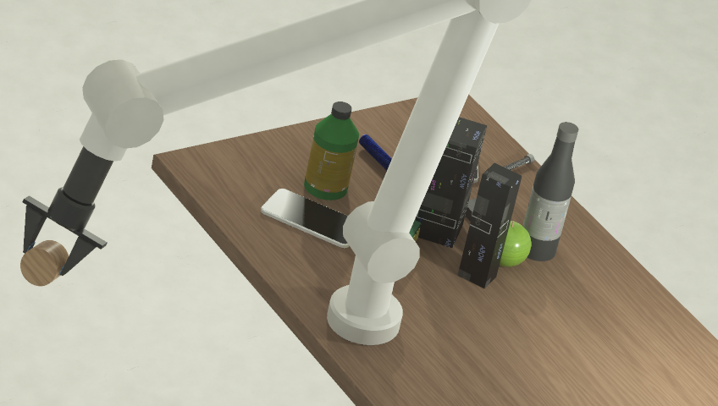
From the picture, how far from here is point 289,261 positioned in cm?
432.5

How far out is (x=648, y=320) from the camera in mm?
4361

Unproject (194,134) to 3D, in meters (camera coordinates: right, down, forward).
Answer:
(-0.347, -0.144, 6.098)

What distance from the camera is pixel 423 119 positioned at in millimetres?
4013

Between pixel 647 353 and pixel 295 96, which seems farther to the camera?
pixel 295 96

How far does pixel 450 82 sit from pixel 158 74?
42.5cm

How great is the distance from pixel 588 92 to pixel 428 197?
2.168 metres

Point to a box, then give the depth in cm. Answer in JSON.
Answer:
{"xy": [451, 184], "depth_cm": 436.1}

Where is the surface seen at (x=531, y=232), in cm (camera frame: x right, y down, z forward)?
(26.3, 4.5, 441.3)

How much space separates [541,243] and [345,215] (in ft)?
0.996

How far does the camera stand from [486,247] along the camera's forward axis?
169.94 inches

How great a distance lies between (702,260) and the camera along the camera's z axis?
604.9 centimetres

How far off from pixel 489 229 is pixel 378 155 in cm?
32.5

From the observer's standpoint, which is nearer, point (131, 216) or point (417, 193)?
point (417, 193)

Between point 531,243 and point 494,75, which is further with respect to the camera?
point 494,75

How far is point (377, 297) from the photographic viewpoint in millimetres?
4168

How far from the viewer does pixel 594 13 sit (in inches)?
266.96

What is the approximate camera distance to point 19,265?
563.7cm
